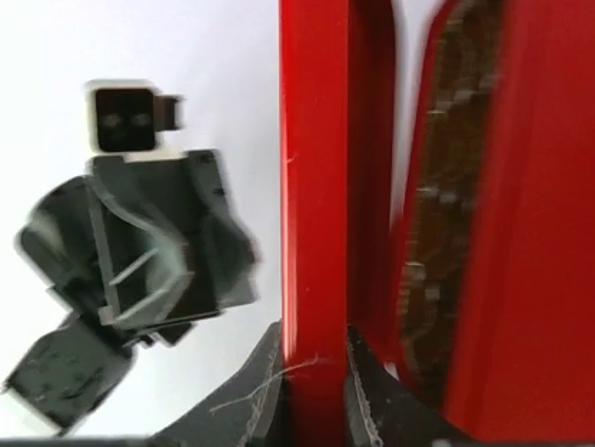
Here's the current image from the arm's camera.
> I want the depth gap: how far behind the spot at pixel (289, 155) is the spot at pixel (9, 43)?
43.1 cm
> Is the distance from the camera to the spot at pixel (25, 58) smaller than the distance from the camera to the spot at pixel (27, 411)? Answer yes or no.
no
> Tell me the distance from the viewpoint to the spot at pixel (223, 224).
29.1 cm
> Looking at this photo, what's the depth of the spot at pixel (57, 340)?
39.7 cm
> How far is the spot at pixel (441, 315) from me, looking through this camera?
26.4 cm
> Please give distance of the spot at pixel (27, 411) from the spot at pixel (57, 340).
5.5 cm
